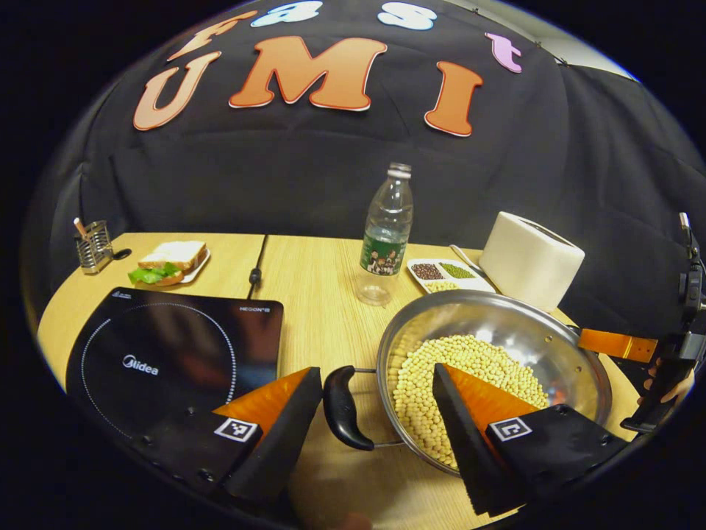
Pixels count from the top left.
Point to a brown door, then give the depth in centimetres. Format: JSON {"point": null, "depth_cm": null}
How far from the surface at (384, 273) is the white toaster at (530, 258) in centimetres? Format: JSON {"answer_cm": 28.0}
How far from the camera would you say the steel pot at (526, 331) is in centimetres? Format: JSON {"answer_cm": 23.8}
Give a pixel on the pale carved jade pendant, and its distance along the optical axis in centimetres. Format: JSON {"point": null, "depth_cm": null}
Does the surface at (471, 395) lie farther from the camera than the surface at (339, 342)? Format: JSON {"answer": false}
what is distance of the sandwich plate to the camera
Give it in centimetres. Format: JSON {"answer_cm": 30.4}
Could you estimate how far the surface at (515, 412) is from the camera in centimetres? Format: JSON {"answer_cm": 6.6}
